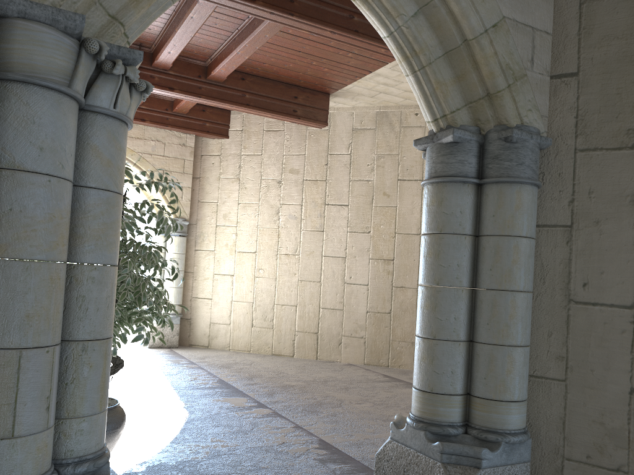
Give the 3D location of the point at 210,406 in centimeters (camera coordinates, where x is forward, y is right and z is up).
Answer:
(433, -84, -113)

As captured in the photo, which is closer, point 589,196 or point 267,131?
point 589,196

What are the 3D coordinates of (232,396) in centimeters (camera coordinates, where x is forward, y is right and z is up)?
(473, -73, -115)

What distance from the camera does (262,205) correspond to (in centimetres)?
748

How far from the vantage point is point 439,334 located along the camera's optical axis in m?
2.38

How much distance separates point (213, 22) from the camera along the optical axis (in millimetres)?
5002

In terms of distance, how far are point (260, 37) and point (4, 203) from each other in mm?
3903

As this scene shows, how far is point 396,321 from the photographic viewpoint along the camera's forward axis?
22.7ft

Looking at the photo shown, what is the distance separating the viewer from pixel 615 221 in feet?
7.64

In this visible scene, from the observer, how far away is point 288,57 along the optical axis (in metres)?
5.70

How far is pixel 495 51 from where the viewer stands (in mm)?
2289

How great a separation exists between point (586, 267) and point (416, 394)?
3.03 ft

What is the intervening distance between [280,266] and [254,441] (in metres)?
4.04

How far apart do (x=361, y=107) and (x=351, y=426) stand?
453 centimetres

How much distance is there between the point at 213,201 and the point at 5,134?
20.7 ft

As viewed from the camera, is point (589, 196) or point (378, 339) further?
point (378, 339)

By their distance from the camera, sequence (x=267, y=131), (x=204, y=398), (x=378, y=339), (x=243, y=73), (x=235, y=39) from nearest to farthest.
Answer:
(x=204, y=398) → (x=235, y=39) → (x=243, y=73) → (x=378, y=339) → (x=267, y=131)

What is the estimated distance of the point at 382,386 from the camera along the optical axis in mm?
5590

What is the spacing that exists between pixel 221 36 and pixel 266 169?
2.38 metres

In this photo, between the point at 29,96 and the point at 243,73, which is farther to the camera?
the point at 243,73

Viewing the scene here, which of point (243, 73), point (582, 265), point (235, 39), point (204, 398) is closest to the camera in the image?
point (582, 265)

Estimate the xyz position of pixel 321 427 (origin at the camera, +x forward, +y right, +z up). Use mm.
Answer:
(3905, 33, -1174)

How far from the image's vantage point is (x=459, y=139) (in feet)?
7.78
